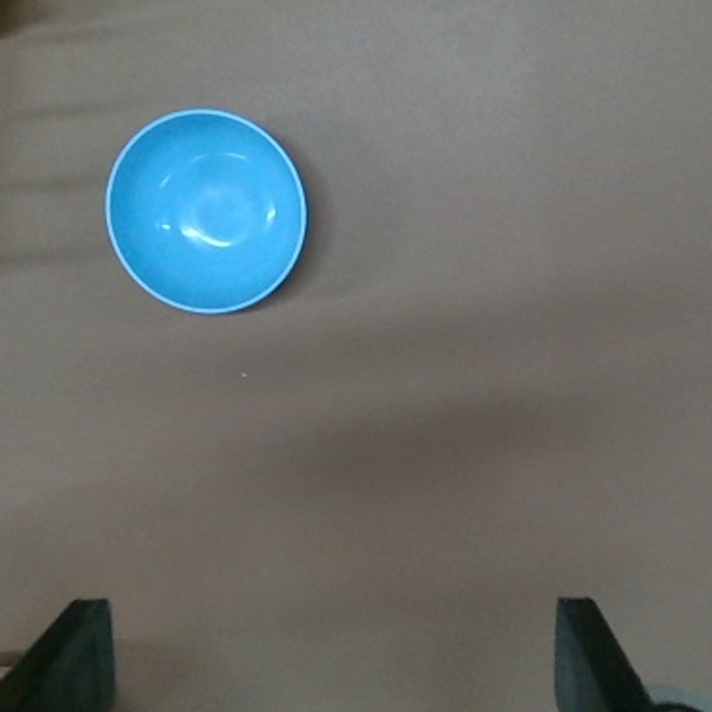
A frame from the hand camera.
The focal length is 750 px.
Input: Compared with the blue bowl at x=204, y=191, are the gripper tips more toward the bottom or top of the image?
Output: Bottom
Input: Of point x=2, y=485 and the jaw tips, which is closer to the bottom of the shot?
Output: The jaw tips
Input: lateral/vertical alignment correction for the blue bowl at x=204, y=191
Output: Left: 11.8 cm; up: 12.8 cm
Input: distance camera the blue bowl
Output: 53.2 cm
